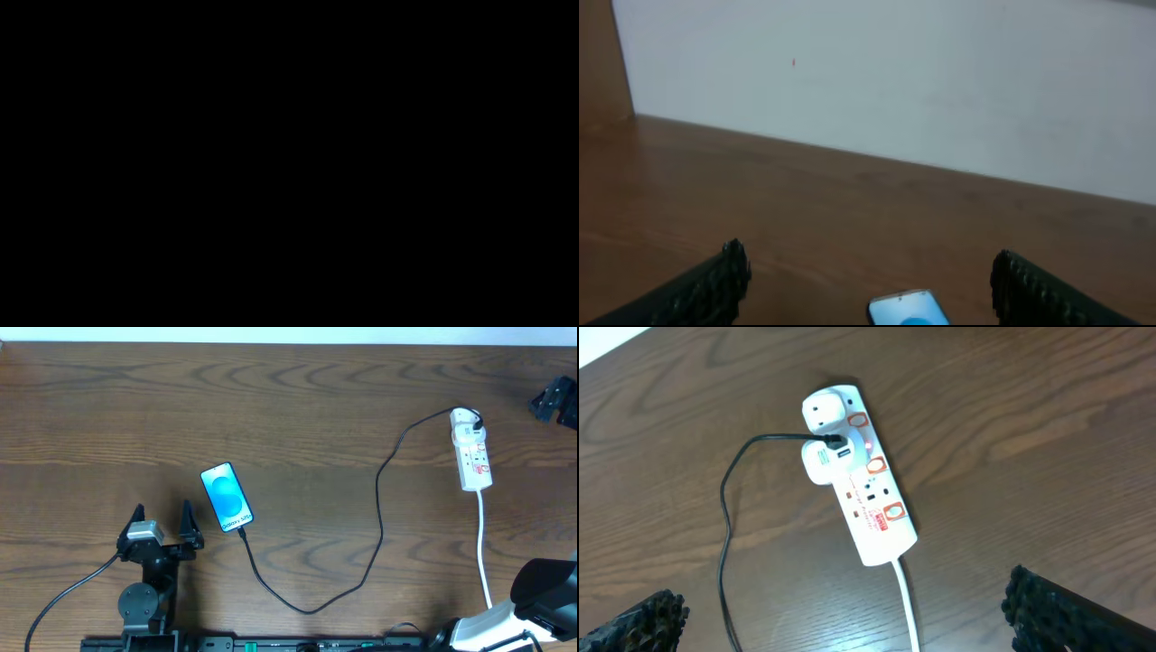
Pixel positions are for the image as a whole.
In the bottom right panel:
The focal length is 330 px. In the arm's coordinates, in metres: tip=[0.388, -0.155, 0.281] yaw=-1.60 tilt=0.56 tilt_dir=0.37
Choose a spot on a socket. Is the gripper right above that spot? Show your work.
Socket: pixel (858, 473)
Where the gripper would land: (890, 540)
Gap right in the image ~ -0.034 m
Gap up in the image ~ 0.074 m
Image right, in the arm's axes = (cos(yaw), sin(yaw)) = (cos(-1.60), sin(-1.60)) = (-0.029, -1.000)
Image up, in the arm's axes = (-sin(yaw), cos(yaw)) = (1.000, -0.029)
Move = gap right * image right + gap up * image up = -0.034 * (-0.029, -1.000) + 0.074 * (1.000, -0.029) = (0.075, 0.032) m
Target = tip + move = (0.388, -0.155) + (0.075, 0.032) = (0.463, -0.123) m
Length of the move = sqrt(0.075**2 + 0.032**2) = 0.082 m
Lined up (within 0.02 m)? 0.082 >= 0.02, so no
